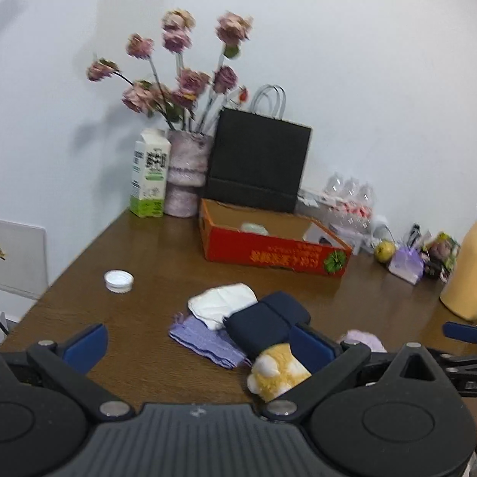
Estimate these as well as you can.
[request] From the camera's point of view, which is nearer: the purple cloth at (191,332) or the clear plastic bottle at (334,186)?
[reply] the purple cloth
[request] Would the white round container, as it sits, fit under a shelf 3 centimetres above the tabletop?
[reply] yep
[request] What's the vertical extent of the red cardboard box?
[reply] 7.3 centimetres
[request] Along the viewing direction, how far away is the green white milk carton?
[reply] 69.6 centimetres
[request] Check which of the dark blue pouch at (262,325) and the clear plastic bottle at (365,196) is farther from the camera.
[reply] the clear plastic bottle
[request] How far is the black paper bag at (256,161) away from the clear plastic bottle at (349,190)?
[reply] 36.6 centimetres
